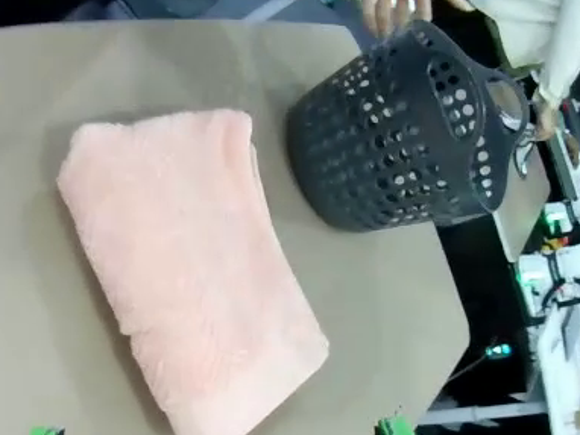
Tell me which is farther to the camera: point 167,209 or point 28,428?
point 167,209

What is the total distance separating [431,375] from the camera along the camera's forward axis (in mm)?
803

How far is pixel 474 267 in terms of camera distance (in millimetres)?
1875

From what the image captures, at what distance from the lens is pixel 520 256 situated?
6.131 feet

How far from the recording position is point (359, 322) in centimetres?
67.5

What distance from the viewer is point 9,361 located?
33.0 centimetres

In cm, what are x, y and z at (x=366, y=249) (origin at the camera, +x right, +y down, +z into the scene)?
(10.4, 4.2, 74.1)

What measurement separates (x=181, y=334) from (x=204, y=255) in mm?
66

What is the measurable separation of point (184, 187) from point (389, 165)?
0.245 meters

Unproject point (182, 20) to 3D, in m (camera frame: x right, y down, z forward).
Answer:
(-0.114, -0.223, 0.584)

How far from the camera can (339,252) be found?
68.3cm

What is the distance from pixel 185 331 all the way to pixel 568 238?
99.24 inches

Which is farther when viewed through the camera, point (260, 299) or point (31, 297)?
point (260, 299)

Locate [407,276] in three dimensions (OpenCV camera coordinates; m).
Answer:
(0.178, 0.086, 0.815)

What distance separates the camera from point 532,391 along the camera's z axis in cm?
207.8

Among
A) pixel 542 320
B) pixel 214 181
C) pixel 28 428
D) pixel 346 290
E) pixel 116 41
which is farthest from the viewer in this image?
pixel 542 320

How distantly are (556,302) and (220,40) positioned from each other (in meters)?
1.878

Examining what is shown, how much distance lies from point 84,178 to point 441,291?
0.681 meters

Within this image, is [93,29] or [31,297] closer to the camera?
[31,297]

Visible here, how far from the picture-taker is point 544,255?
183.9cm

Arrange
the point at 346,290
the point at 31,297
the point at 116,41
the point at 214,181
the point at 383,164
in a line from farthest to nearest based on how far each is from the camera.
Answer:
1. the point at 346,290
2. the point at 383,164
3. the point at 116,41
4. the point at 214,181
5. the point at 31,297

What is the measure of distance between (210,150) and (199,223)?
7.1 centimetres

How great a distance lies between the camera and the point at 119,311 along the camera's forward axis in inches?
14.81
